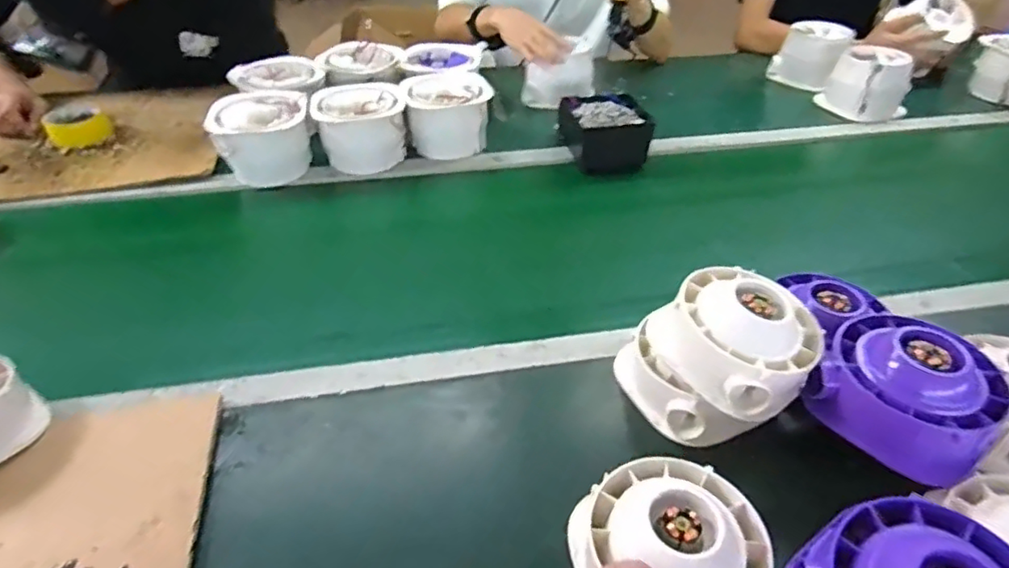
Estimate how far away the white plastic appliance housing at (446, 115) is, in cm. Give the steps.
Edges: (401, 92), (494, 92)
Physical size ≈ 15.8 cm
Size in the image = 494 - 401 = 93 px
Focal length ≈ 590 px
Distance = focal length × physical size / size in the image = 590 × 15.8 / 93 = 100.2 cm
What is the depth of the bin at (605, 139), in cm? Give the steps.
Edges: (557, 129), (654, 129)
Physical size ≈ 16.0 cm
Size in the image = 654 - 557 = 97 px
Distance = focal length × physical size / size in the image = 590 × 16.0 / 97 = 97.3 cm
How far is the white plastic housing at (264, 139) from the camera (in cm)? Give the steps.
Edges: (203, 126), (308, 126)
Physical size ≈ 16.5 cm
Size in the image = 308 - 203 = 105 px
Distance = focal length × physical size / size in the image = 590 × 16.5 / 105 = 92.7 cm
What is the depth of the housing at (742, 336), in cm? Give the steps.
Edges: (680, 284), (799, 391)
Physical size ≈ 14.6 cm
Size in the image = √((799 - 680)² + (391 - 284)²) = 160 px
Distance = focal length × physical size / size in the image = 590 × 14.6 / 160 = 53.8 cm
